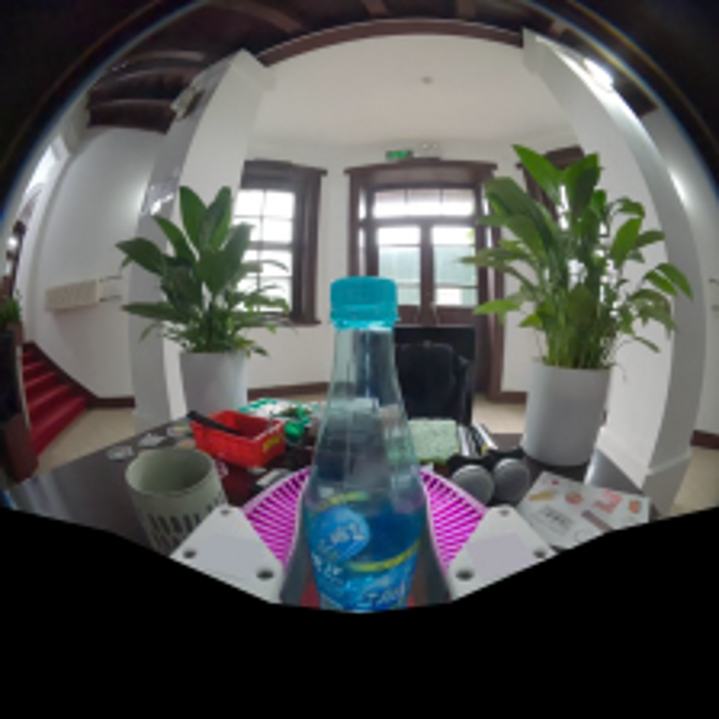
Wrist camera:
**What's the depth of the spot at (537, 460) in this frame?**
359 millimetres

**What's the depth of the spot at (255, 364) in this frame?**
3035 millimetres

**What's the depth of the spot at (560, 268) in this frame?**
352 millimetres

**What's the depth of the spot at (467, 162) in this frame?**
2494 millimetres

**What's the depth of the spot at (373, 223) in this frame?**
3310 millimetres

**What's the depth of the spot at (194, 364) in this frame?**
493 millimetres

